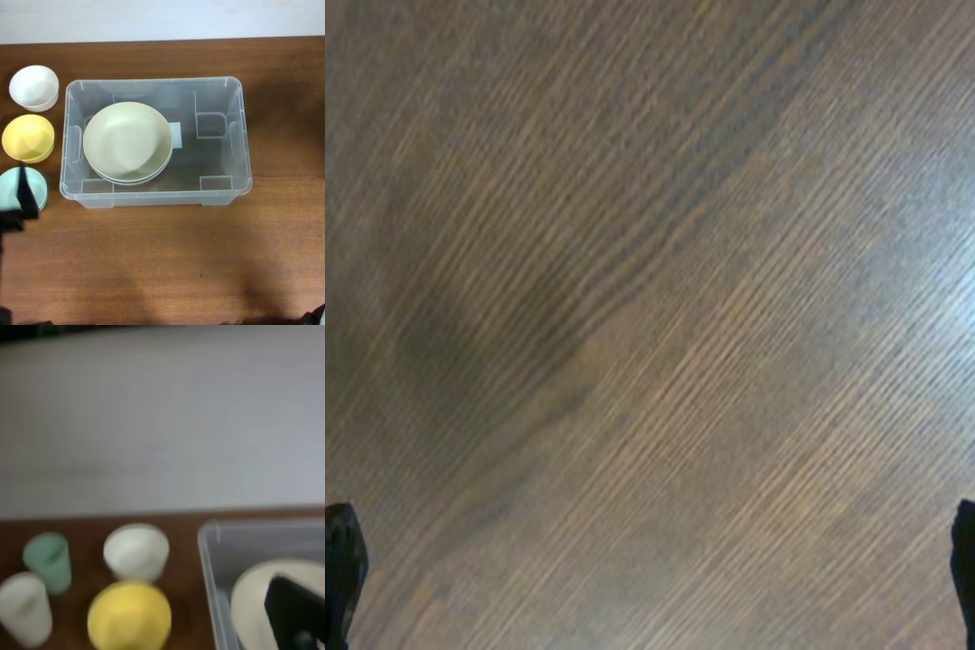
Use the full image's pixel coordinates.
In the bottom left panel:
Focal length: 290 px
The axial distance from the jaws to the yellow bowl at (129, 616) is 26.0 centimetres.
